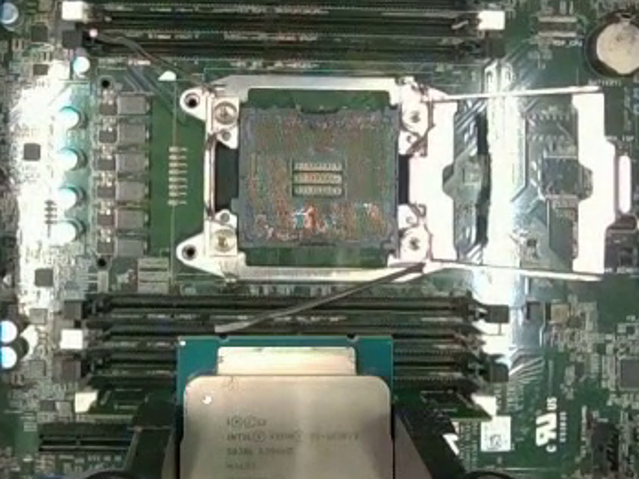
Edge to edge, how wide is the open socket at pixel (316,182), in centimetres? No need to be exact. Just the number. 7
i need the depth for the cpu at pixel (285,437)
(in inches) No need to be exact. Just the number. 6
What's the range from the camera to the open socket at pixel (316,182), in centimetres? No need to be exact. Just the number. 27
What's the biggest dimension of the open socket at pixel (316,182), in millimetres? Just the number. 141
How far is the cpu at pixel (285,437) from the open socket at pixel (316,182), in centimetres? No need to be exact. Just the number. 14
